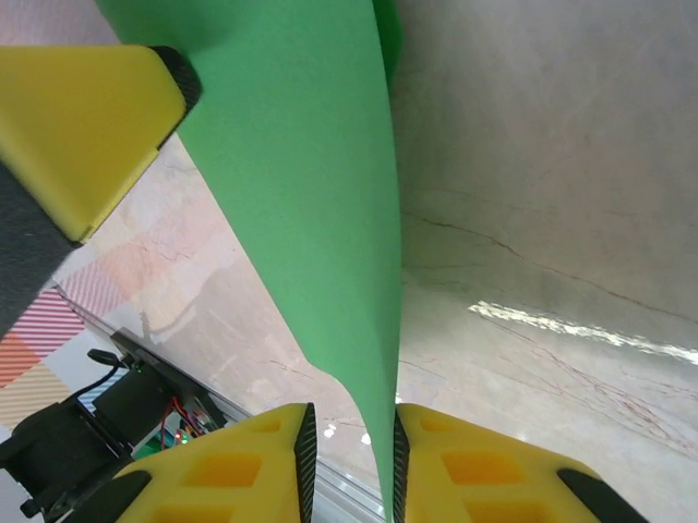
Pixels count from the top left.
With 2 centimetres more along my pointing direction, would I still be short of the green sheet at (287, 135)?
=> Yes
gripper has to go left to reach the green sheet at (287, 135)?
=> Yes
